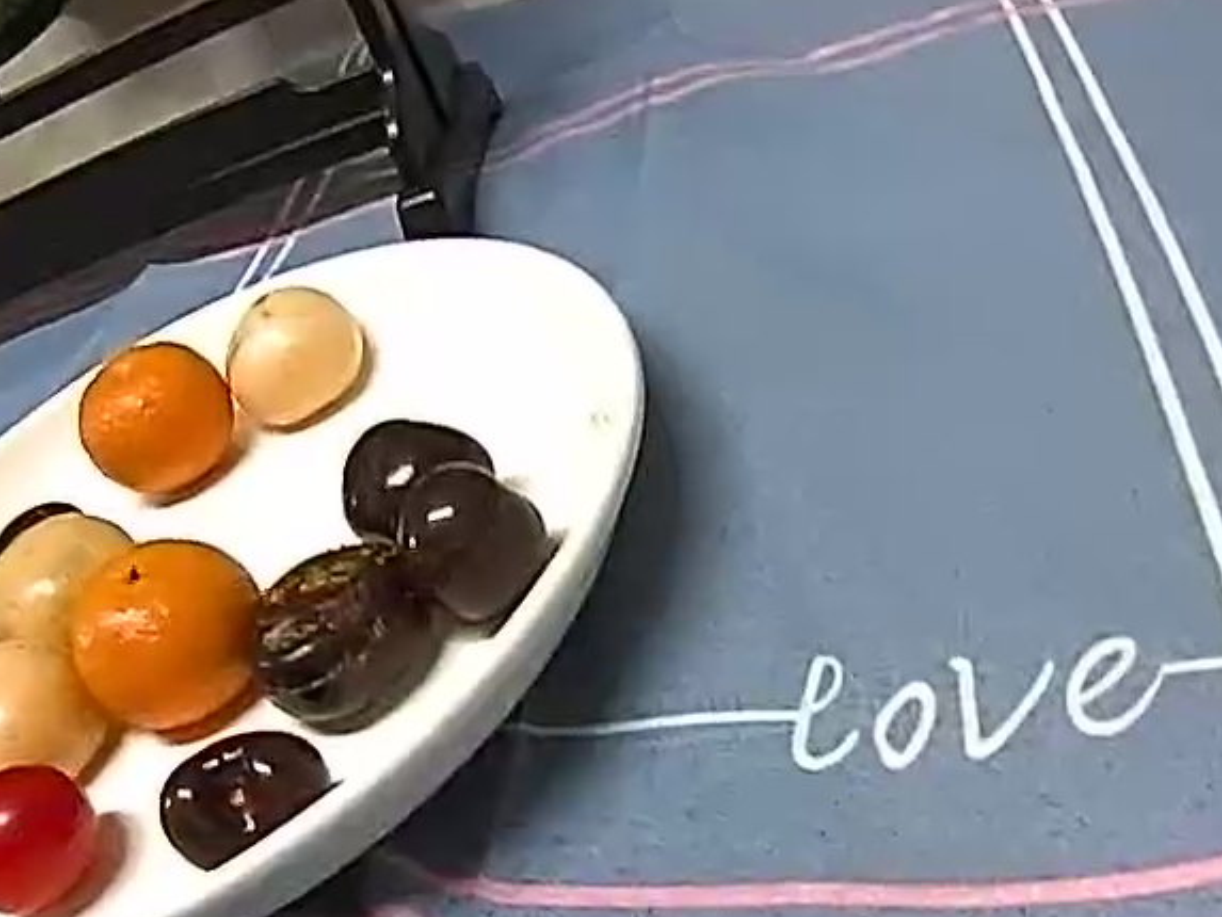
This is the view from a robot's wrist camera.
Seen from the camera, the orange-yellow fruit at (x=152, y=419) lies at a depth of 14.4 inches.
The span of the orange-yellow fruit at (x=152, y=419) from edge to edge is 1.8 inches.
Depth comparison of the dark glossy fruit at (x=246, y=785) and the round white ceramic plate at (x=495, y=342): the farther is the round white ceramic plate.
